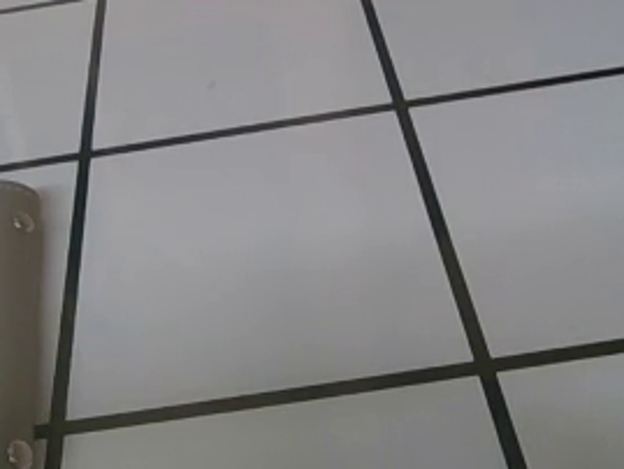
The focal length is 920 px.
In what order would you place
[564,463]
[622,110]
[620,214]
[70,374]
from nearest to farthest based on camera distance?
[564,463] < [70,374] < [620,214] < [622,110]

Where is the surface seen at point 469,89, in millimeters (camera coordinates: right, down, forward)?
(49, -45, 287)

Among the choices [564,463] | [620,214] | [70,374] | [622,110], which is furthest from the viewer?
[622,110]

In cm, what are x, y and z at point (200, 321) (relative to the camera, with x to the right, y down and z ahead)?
(-2.8, 2.2, 23.2)

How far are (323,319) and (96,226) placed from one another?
7.5 cm

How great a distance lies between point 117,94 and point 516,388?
0.548 ft

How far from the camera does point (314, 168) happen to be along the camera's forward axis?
0.881 ft

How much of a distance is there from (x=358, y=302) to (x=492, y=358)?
0.116 ft

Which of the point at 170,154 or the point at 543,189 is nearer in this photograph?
the point at 543,189

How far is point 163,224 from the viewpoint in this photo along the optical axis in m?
0.258

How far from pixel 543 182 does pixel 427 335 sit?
0.202ft

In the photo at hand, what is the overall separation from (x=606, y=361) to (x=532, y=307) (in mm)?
22

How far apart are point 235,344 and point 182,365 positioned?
1.4 centimetres

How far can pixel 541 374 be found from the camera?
0.693 ft

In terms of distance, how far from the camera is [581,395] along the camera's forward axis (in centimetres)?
20.7

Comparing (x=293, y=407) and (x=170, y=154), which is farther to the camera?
(x=170, y=154)

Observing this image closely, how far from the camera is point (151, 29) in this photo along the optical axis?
331mm

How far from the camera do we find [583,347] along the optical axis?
0.709ft

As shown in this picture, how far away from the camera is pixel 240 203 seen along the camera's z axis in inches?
10.28

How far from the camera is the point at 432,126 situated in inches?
10.87

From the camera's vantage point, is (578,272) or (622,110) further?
(622,110)

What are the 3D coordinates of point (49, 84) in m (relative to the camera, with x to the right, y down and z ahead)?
(-0.092, -0.052, 0.313)

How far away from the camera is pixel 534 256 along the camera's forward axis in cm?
23.7
